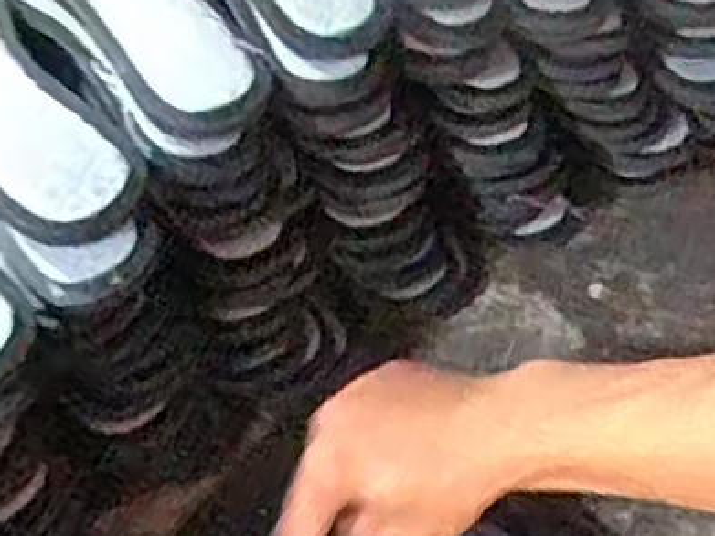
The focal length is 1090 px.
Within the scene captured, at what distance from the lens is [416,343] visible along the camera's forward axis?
70.1 cm

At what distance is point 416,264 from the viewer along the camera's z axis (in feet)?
2.247

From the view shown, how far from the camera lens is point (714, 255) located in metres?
0.737

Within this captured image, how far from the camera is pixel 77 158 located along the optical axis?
50.7cm

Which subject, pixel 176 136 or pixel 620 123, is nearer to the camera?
pixel 176 136

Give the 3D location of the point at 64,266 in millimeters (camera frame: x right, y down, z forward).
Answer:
(-128, -1, 502)

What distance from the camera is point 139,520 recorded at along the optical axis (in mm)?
628

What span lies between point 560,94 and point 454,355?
0.591 feet

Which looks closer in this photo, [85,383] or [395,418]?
[395,418]

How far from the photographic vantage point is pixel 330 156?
607mm

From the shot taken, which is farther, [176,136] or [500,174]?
[500,174]

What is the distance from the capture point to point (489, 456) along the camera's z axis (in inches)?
17.99

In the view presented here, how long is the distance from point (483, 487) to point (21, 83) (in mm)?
283

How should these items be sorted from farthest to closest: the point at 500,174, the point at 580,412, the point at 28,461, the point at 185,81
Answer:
1. the point at 500,174
2. the point at 28,461
3. the point at 185,81
4. the point at 580,412

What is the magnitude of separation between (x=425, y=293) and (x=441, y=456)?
239mm

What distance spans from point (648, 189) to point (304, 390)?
10.44 inches

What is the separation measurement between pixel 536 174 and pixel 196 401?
0.246m

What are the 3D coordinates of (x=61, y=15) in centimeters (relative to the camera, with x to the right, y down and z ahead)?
(-15.0, -12.9, 56.7)

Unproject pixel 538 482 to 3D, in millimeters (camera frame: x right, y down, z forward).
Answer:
(76, 89, 455)

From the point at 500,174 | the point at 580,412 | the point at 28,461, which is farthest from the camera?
the point at 500,174

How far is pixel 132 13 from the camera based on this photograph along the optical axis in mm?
560

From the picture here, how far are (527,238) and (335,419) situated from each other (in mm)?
259

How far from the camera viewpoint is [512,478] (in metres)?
0.459
